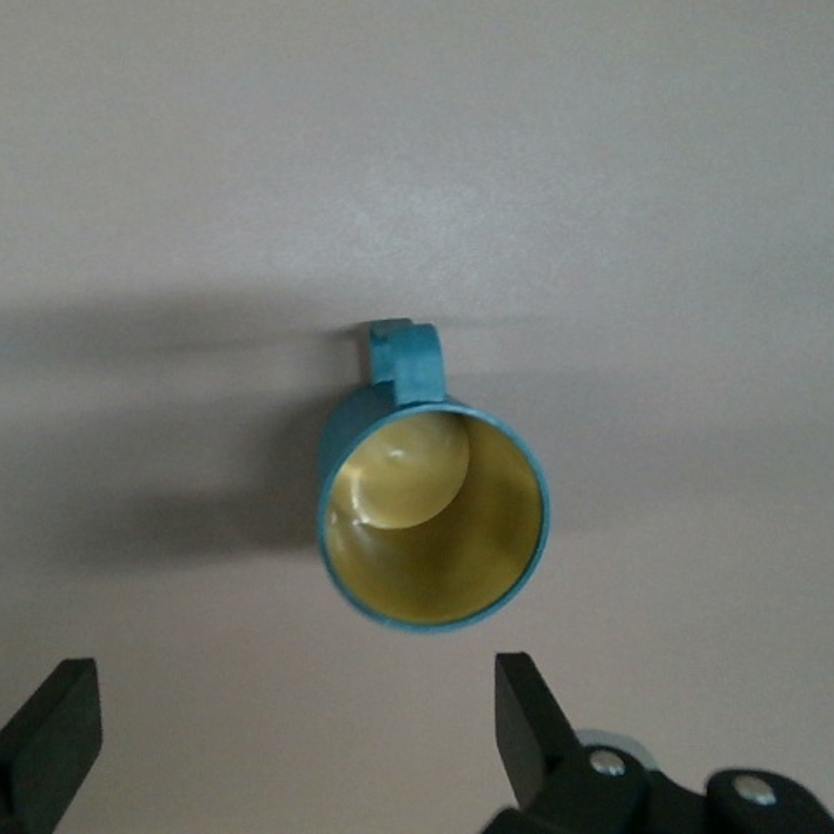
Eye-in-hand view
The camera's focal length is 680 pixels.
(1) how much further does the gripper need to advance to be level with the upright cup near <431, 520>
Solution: 15.6 cm
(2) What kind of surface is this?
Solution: A plain, pale greyish surface
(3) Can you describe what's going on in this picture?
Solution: A camera looks down at a plain, pale surface where a single object, a blue mug with a yellowish inside, stands with its handle pointing toward the top of the picture. Soft shadows stretch out to the left of it. The dark fingers of a gripper reach in from the bottom corners.
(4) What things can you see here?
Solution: A mug and two black gripper fingers
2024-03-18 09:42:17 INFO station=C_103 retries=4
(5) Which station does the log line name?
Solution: The log line names station C_103.
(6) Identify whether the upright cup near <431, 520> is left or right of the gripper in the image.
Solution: right
